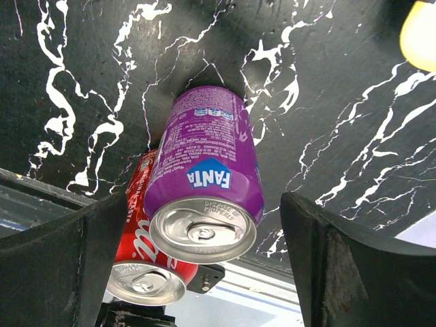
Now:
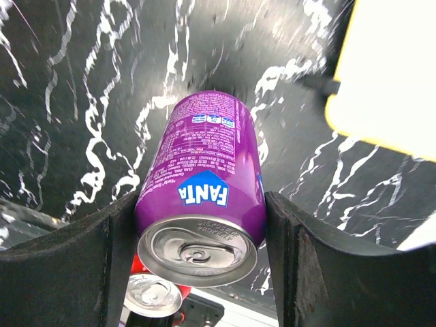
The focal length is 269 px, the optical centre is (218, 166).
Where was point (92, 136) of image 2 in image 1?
[53, 65]
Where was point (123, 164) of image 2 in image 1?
[100, 106]
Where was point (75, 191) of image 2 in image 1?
[38, 140]
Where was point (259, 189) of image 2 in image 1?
moved
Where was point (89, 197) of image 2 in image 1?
[58, 149]
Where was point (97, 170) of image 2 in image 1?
[65, 114]
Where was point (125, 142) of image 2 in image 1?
[100, 73]
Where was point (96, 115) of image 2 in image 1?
[52, 30]
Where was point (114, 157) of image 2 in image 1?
[85, 95]
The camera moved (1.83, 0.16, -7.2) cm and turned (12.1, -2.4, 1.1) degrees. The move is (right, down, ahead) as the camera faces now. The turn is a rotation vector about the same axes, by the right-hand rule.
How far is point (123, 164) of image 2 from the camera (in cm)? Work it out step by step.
In image 1: (100, 106)
Lens distortion: small
Without the rotation = (100, 106) rotated by (-12.1, 2.4, -1.1) degrees = (115, 166)
Parallax in x = 115 − 123 = -8 px, too small to triangulate
Estimated depth ≈ 29.9 cm
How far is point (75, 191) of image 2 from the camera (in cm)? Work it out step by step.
In image 1: (38, 140)
Lens distortion: small
Without the rotation = (38, 140) rotated by (-12.1, 2.4, -1.1) degrees = (53, 200)
Parallax in x = 53 − 75 = -22 px
Pixels from centre = 53 − 218 = -165 px
Depth = (focal length × move right − pixels from centre × move ahead) / parallax = (269 × 1.83 − (-165) × (-7.2)) / (-22) = (492.27 − 1188) / (-22) = -695.73 / (-22) = 31.6 cm
